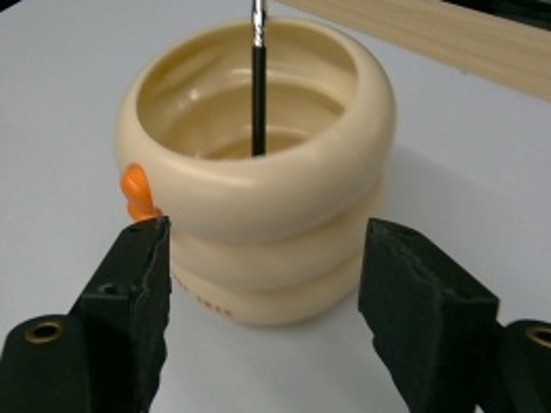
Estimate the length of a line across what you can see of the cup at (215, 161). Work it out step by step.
Actual size ≈ 9.7 cm
Endpoints: (116, 147), (383, 187)
Apparent size = √((383 − 116)² + (187 − 147)²) = 270 px
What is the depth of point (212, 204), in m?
0.139
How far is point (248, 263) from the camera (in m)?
0.163
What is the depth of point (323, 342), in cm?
19.5
